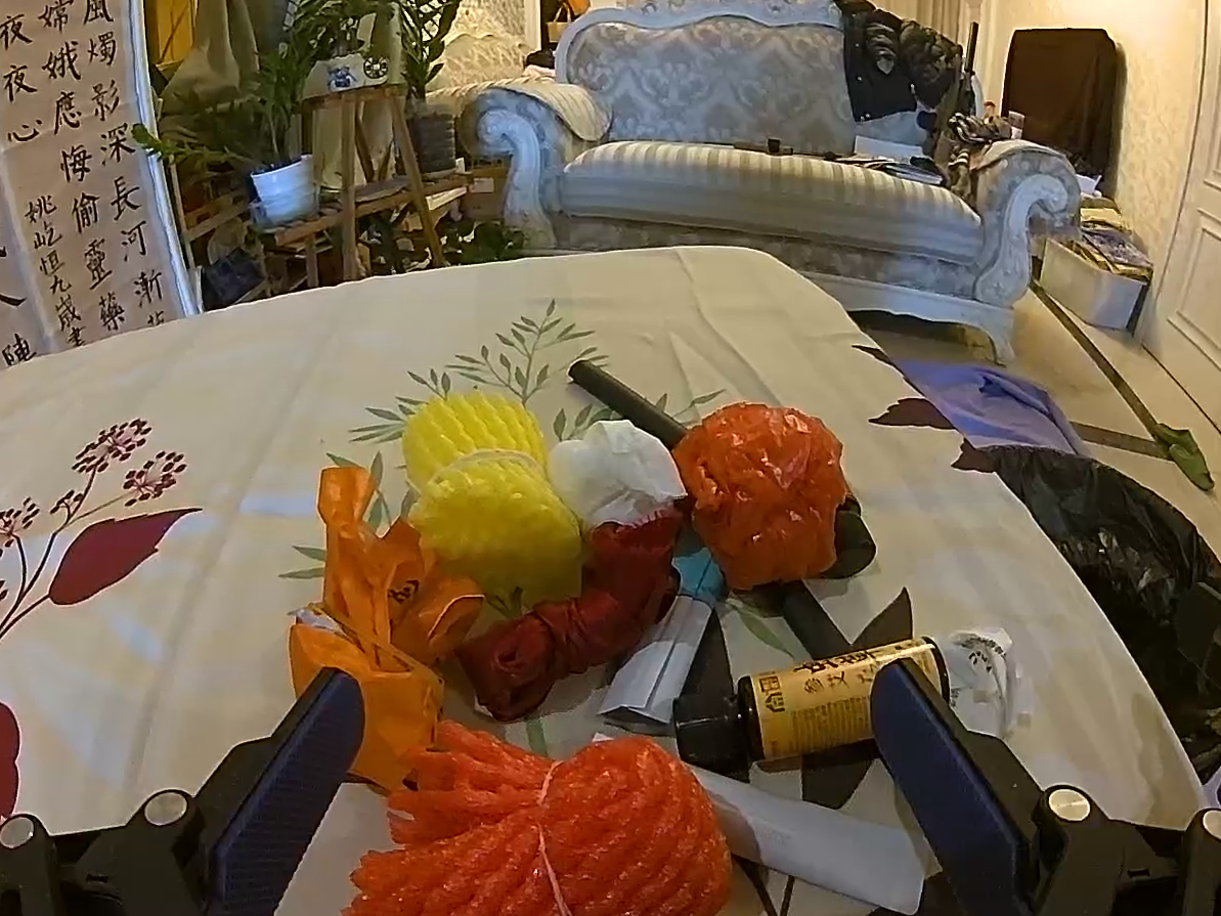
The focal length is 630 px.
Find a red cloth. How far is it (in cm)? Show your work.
Pixel: (513, 663)
Endpoints: (480, 703), (678, 532)
Size in pixels = sqrt((678 - 480)**2 + (703 - 532)**2) = 262 px
Physical size ~ 7.2 cm
Depth = focal length * physical size / size in pixels = 630 * 7.2 / 262 = 17.3 cm
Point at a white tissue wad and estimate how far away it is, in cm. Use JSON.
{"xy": [615, 474], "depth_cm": 18.8}
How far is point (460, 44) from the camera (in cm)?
286.1
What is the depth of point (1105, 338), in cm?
198.3
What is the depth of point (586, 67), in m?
1.983
